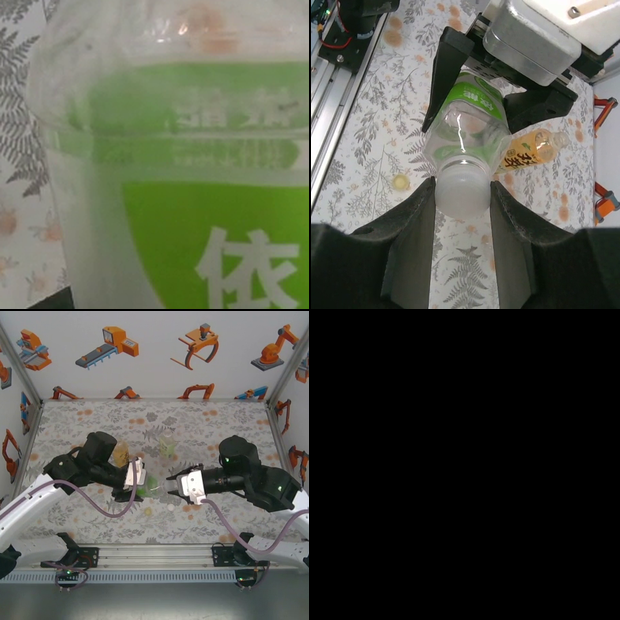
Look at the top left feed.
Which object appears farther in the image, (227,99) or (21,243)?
(21,243)

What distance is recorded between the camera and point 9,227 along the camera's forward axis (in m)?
0.45

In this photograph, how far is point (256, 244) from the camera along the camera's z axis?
60 millimetres

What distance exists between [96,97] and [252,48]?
19mm

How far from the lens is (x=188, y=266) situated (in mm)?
63

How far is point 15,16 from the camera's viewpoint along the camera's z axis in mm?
489

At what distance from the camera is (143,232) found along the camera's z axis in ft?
0.21

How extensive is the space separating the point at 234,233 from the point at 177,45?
23mm

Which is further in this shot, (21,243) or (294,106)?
(21,243)

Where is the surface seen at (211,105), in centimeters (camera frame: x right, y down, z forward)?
(0.6, -0.5, 5.9)

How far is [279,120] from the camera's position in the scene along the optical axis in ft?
0.19

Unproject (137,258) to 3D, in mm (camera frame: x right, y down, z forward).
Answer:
(-2, 13, 66)

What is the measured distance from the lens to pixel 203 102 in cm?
5.9

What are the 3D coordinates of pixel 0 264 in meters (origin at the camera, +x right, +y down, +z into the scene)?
(-0.121, 0.089, 0.447)

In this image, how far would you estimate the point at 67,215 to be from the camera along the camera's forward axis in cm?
7.4

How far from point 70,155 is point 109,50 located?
14 mm

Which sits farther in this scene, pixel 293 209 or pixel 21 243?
pixel 21 243

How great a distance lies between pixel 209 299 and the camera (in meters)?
0.06

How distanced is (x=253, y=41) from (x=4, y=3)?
18.50 inches
